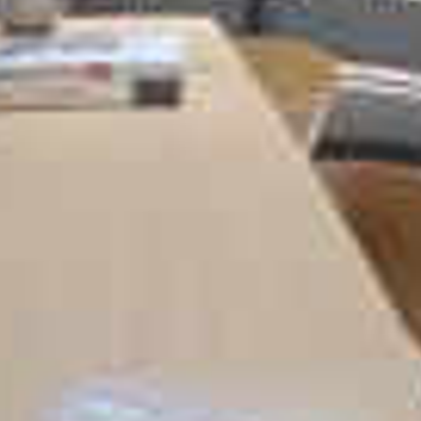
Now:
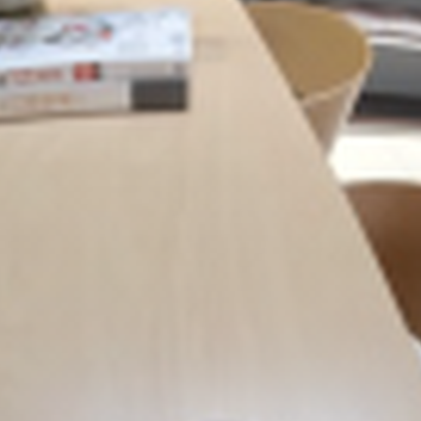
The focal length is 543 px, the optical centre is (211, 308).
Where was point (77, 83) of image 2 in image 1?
[87, 80]
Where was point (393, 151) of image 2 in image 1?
hidden
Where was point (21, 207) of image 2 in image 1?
[42, 165]
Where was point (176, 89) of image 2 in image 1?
[171, 88]
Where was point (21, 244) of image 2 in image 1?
[43, 187]
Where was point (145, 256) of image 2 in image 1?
[146, 197]
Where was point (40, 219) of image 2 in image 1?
[58, 173]
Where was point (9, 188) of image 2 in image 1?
[31, 154]
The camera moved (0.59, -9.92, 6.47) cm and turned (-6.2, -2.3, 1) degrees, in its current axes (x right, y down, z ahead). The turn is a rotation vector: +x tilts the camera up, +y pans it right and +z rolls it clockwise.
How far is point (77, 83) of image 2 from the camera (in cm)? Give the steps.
Match in image 1: (87, 80)
Lens distortion: too large to triangulate
Estimated depth ≈ 47.2 cm
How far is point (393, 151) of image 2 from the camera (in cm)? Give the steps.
Match in image 1: hidden, so can't triangulate
Estimated depth ≈ 199.1 cm
